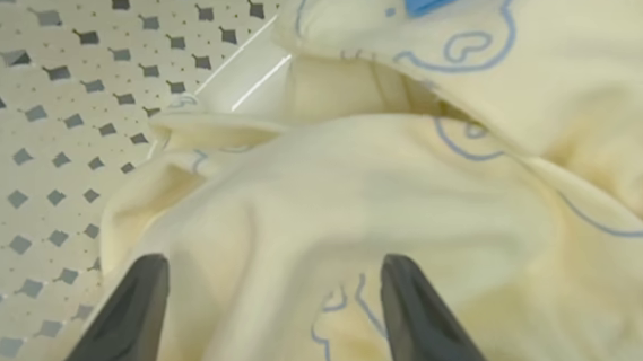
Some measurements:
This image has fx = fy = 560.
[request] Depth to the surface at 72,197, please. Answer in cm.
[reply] I'd estimate 13.4 cm.
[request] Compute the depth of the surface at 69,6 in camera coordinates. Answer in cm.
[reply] The surface at 69,6 sits about 10.4 cm away.
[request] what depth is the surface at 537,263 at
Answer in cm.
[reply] The surface at 537,263 sits about 12.2 cm away.
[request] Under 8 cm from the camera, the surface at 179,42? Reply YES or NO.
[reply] NO.
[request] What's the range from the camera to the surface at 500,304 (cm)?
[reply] Looks like 12.1 cm.
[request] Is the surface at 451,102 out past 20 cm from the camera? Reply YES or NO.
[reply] NO.
